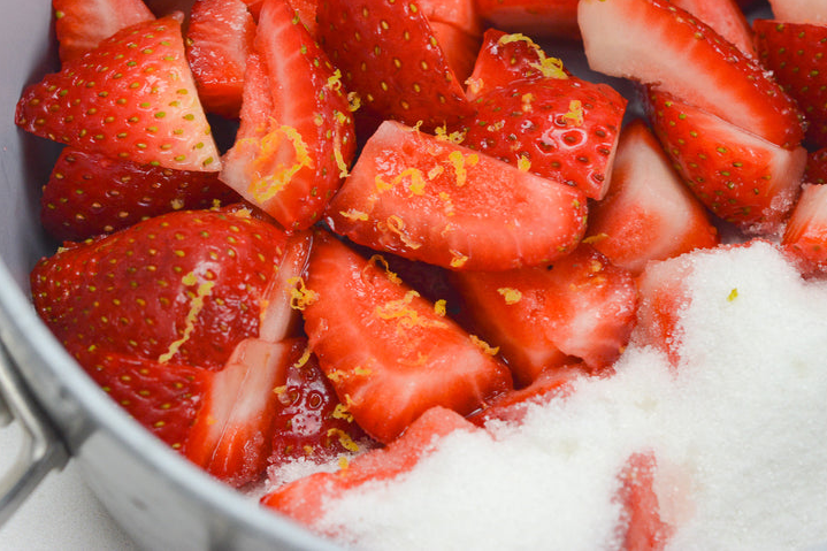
the point at (567, 373) camera depth (centimeters) = 19.3
camera-to-strawberry near (452, 205) distance (centimeters) = 19.5
the point at (651, 182) depth (centimeters) = 20.8
sensor-to-point at (663, 296) distance (centimeters) = 19.6
the point at (247, 46) camera range (centimeters) = 20.4
